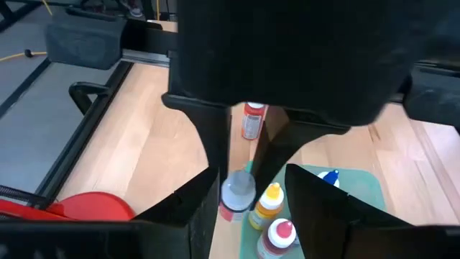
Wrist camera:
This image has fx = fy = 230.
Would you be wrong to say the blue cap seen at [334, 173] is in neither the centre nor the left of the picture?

no

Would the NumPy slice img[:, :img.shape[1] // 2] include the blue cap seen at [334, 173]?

no

